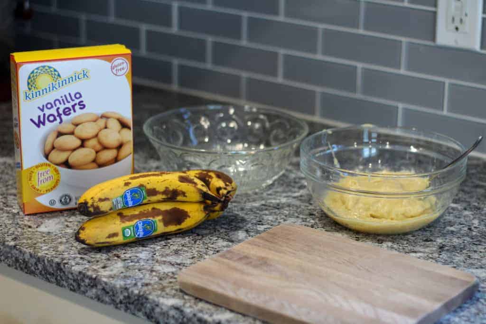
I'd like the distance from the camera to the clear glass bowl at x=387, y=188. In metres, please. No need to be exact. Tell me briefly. 1.5 metres or so.
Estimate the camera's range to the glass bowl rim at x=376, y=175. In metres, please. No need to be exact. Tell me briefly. Its depth is about 1.4 metres.
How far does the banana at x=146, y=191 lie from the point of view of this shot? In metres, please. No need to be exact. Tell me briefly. 1.4 metres.
